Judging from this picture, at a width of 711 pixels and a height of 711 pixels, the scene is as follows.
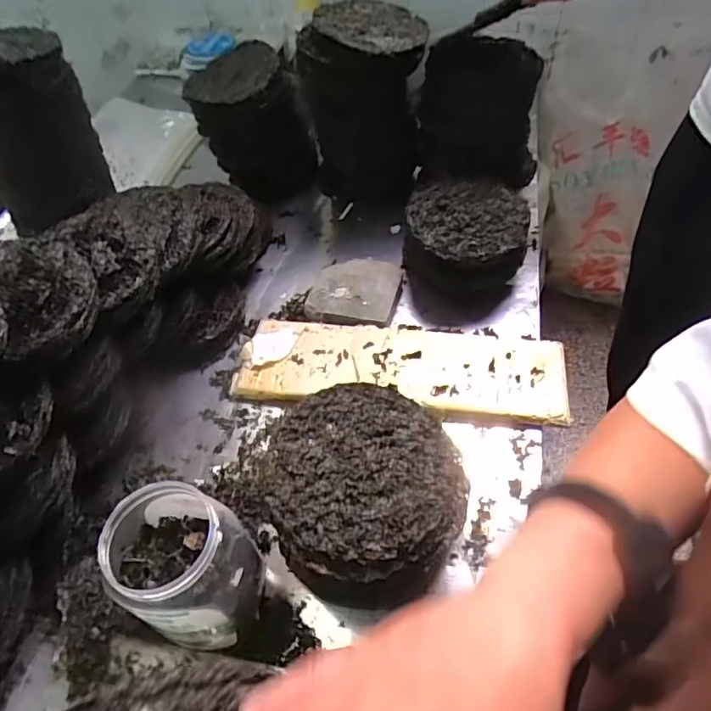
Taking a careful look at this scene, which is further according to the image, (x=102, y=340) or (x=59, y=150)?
(x=59, y=150)

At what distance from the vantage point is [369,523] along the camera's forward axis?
0.535m

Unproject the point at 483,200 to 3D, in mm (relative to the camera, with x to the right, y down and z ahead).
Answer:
(216, -262, 906)

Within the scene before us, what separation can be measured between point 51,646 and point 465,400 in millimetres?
612

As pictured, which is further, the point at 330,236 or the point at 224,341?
the point at 330,236

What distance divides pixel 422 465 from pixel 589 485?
0.912 feet

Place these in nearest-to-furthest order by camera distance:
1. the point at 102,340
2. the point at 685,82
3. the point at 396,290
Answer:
the point at 102,340, the point at 396,290, the point at 685,82

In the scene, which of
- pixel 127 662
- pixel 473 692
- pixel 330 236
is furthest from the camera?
pixel 330 236

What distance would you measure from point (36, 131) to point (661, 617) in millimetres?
1031

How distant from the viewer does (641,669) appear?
26.4 cm

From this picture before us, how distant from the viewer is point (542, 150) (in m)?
1.318

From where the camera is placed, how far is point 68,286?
2.035 ft

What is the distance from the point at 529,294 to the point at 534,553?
728mm

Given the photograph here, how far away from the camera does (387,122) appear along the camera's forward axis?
0.957m

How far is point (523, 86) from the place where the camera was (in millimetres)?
1076

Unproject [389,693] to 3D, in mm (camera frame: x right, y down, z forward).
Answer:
(14, 141, 223)

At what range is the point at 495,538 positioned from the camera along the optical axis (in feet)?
2.256

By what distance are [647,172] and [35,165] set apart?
1.449 meters

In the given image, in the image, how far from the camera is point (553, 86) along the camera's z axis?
1162mm

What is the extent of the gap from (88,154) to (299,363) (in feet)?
1.855

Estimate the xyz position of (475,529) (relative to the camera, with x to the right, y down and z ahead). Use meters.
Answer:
(0.156, 0.226, 0.695)

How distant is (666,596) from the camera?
0.922 ft

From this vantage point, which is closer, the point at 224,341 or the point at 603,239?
the point at 224,341
